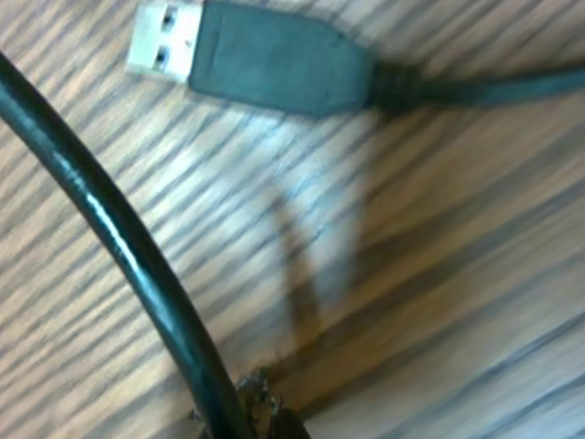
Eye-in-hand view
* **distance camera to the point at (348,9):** 0.088 m.
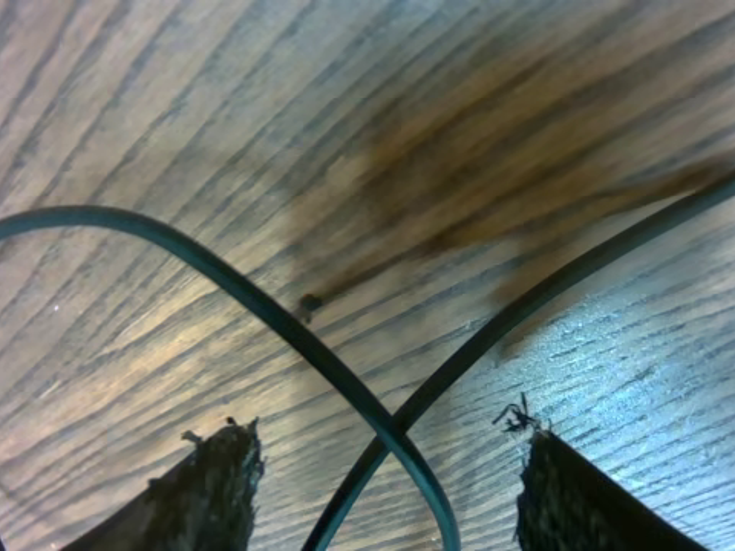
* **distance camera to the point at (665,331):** 0.100 m.
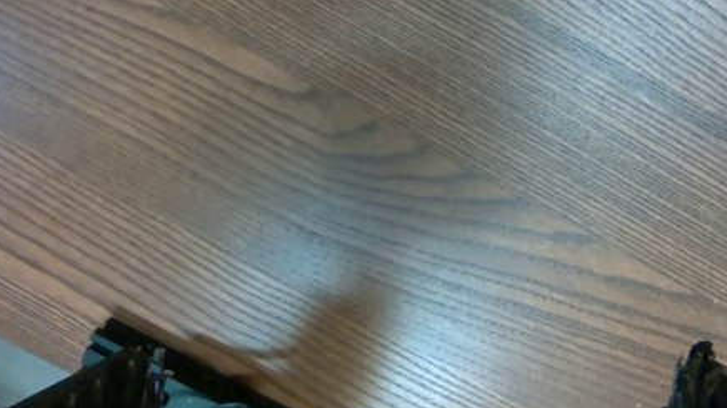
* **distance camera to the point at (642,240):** 0.297 m.
